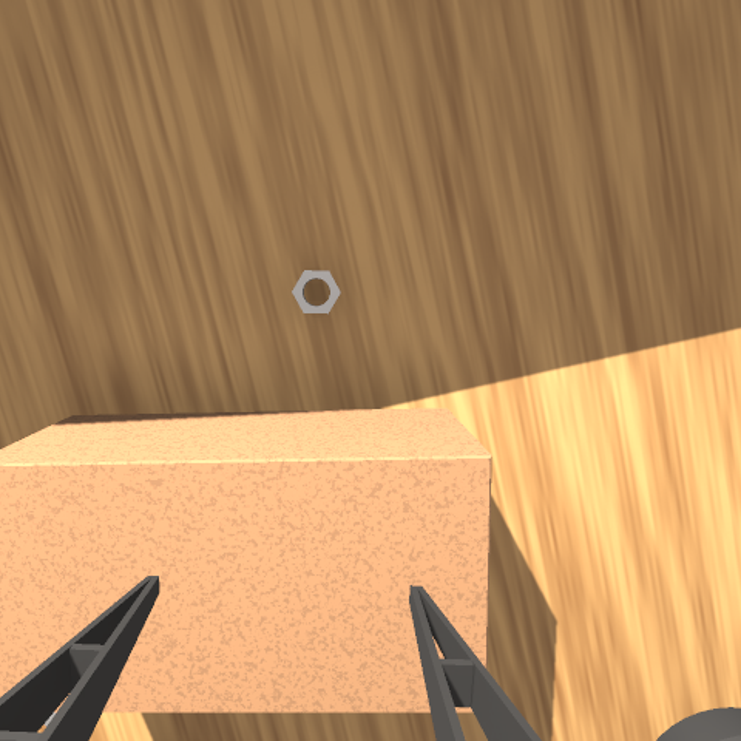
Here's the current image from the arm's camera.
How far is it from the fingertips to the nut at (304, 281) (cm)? 14.6cm
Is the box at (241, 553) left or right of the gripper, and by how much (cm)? left: 2.1cm
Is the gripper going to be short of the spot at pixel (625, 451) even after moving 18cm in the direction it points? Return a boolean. false
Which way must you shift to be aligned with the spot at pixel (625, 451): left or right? right
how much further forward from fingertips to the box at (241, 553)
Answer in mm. 58mm
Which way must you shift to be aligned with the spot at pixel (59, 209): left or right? left
